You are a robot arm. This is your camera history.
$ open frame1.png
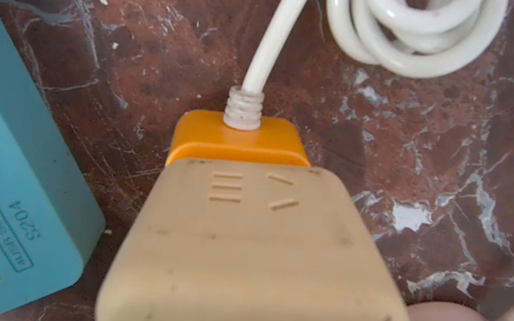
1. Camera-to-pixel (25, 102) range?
13.1 cm
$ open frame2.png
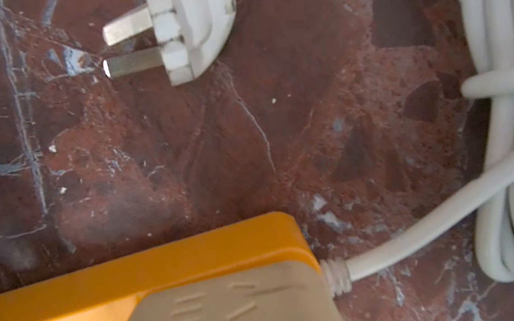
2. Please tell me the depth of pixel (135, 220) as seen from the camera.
14.7 cm
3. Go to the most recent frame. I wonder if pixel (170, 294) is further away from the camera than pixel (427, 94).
No
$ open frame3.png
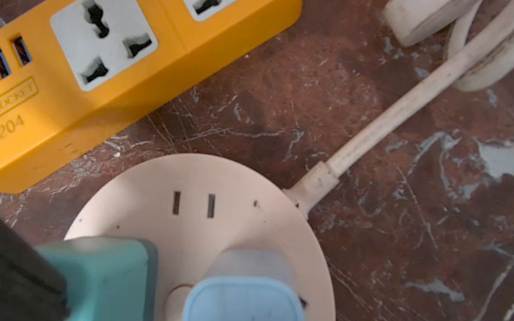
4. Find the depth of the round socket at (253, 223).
12.9 cm
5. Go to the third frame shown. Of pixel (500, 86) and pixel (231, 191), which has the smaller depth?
Pixel (231, 191)
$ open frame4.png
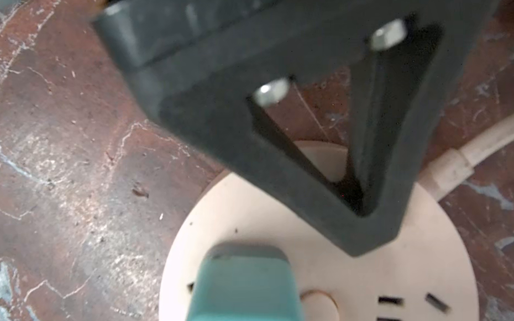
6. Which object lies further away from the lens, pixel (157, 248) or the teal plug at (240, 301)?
Pixel (157, 248)
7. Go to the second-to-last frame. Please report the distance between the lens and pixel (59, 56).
13.9 cm
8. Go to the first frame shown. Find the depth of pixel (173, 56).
14.5 cm
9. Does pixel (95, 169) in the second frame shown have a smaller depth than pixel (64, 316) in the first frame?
Yes
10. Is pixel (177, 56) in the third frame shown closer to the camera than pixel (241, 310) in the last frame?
No
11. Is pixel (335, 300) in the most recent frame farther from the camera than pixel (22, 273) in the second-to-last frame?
Yes
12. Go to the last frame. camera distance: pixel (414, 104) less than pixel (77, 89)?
Yes
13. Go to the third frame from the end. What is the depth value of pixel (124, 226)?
14.6 cm
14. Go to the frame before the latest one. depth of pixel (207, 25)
13.8 cm
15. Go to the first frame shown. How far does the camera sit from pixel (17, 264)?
13.2 cm
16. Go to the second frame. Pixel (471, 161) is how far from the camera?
15.8 cm
